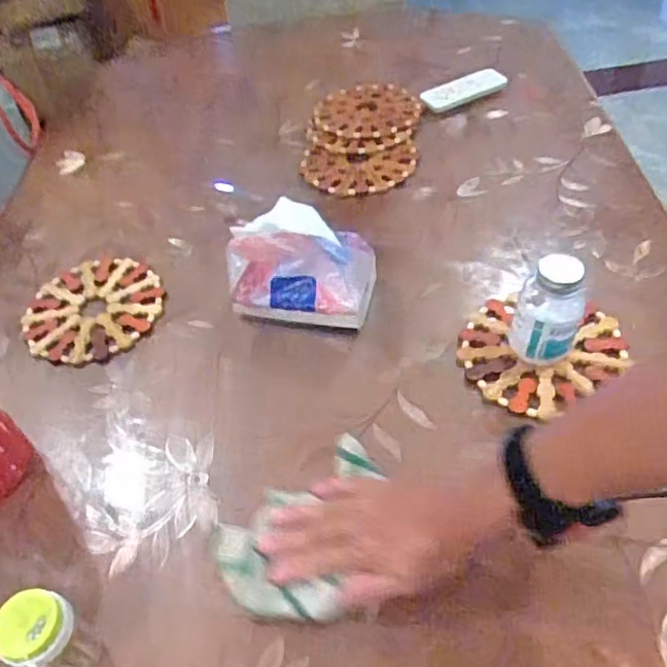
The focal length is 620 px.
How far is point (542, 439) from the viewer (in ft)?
1.390

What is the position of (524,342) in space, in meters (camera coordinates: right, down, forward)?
(0.178, 0.008, 0.579)

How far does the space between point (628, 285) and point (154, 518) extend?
53.6cm

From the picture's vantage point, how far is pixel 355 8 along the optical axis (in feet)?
5.353

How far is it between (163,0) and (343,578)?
1.989 m

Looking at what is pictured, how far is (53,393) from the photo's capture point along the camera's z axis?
650 millimetres

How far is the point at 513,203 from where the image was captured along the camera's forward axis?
805mm

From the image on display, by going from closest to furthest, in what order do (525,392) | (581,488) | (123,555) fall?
(581,488)
(123,555)
(525,392)

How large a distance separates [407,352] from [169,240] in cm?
36.8

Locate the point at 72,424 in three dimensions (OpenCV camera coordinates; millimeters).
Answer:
(-261, 91, 621)

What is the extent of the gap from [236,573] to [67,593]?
0.143m

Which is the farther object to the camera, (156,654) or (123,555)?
(123,555)

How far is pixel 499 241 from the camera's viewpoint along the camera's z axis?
0.752 metres

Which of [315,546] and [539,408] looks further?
[539,408]

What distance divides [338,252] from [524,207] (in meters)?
0.305

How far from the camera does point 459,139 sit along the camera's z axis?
0.927 meters

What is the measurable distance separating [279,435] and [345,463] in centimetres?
7.2

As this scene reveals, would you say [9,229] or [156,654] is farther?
[9,229]

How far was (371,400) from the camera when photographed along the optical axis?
1.975 feet

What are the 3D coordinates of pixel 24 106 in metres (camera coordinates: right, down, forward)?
(-1.004, -0.737, 2.013)

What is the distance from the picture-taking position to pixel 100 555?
0.528 metres

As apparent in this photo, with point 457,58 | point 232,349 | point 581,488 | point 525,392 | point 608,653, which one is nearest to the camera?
point 581,488

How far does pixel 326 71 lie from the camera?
1.143m
